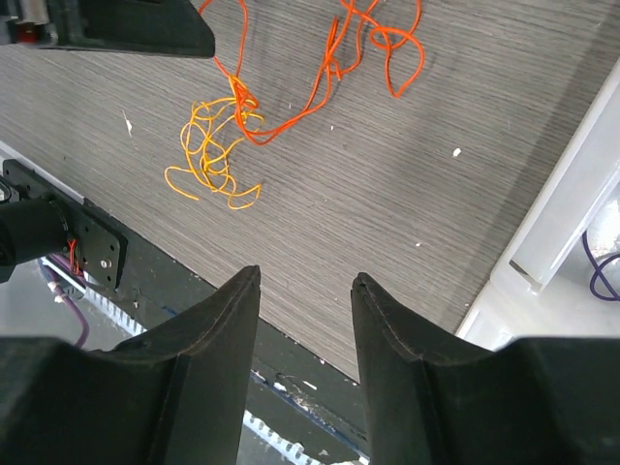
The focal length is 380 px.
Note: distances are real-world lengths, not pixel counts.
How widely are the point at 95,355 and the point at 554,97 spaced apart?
226 millimetres

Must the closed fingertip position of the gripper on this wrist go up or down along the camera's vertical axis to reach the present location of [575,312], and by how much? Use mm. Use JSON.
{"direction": "down", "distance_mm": 19}

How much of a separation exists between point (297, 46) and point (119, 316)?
351 millimetres

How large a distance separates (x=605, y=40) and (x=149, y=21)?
215 millimetres

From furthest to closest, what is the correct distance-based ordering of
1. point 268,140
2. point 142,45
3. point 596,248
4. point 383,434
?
point 268,140, point 596,248, point 142,45, point 383,434

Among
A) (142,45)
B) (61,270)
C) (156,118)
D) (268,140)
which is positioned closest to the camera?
(142,45)

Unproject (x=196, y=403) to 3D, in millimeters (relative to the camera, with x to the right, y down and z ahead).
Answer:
(-21, 31, 68)

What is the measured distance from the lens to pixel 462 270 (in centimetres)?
23.8

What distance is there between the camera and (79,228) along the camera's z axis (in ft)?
1.320

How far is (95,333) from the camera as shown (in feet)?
1.518

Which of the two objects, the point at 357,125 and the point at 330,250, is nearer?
the point at 357,125

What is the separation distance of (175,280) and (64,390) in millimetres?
347

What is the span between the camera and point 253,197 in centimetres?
29.6

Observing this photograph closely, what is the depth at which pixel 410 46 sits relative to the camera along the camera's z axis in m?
0.216

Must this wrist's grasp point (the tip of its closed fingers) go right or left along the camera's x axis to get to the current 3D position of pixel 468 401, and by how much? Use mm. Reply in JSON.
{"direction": "right", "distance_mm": 23}

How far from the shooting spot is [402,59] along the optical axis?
21.9 cm

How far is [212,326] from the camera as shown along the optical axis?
88 mm

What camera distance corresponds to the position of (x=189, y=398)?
0.210ft

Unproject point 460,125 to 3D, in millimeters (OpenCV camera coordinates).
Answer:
(85, -61, 215)

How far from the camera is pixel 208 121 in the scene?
29.5 cm

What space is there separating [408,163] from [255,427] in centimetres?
29.5

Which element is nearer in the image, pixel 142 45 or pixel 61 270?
pixel 142 45

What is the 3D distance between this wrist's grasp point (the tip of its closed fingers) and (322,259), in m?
0.134

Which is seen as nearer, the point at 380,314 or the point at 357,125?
the point at 380,314

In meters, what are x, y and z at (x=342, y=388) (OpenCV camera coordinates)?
(0.025, 0.128, 0.309)

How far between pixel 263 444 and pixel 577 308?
1.024 ft

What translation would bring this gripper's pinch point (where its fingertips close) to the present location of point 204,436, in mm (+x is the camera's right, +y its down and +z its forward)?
(-18, 23, -74)
